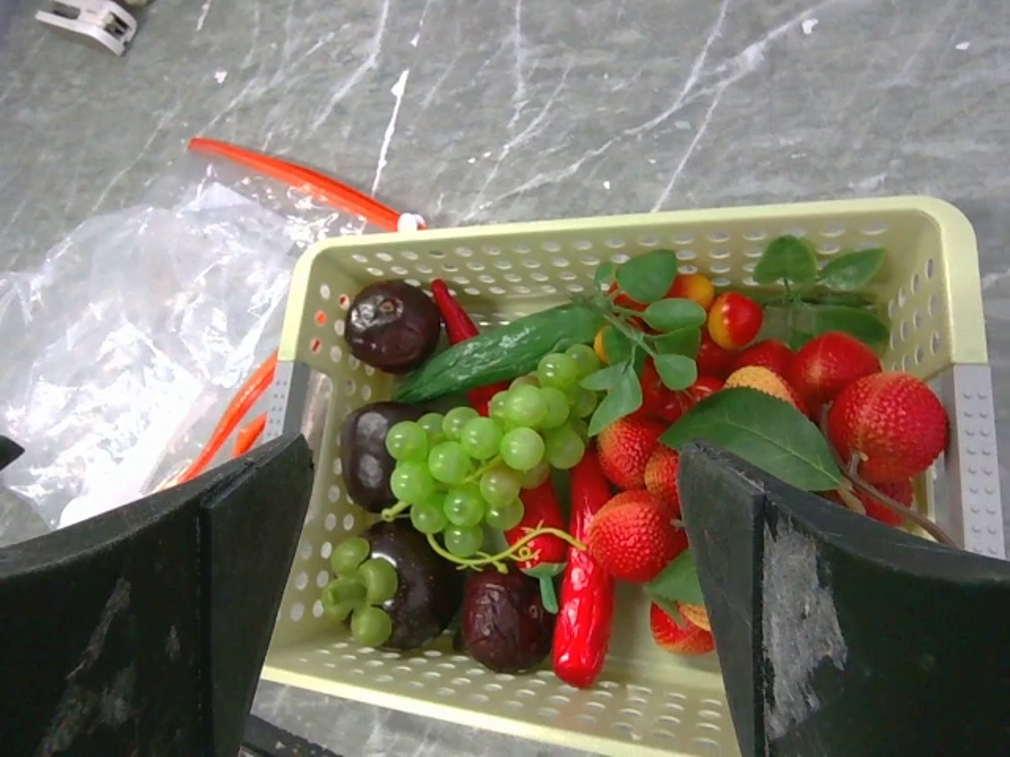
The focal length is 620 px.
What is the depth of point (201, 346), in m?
0.44
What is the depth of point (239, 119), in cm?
48.3
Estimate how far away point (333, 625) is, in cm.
32.3
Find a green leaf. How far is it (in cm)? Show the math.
Position in the image: (759, 426)
Edge pixels: (688, 410), (831, 456)
Size in the image = √((831 - 688)² + (456 - 410)²) = 150 px
True size ≈ 5.5 cm
Distance = focal length · true size / size in the image = 620 · 5.5 / 150 = 22.7 cm
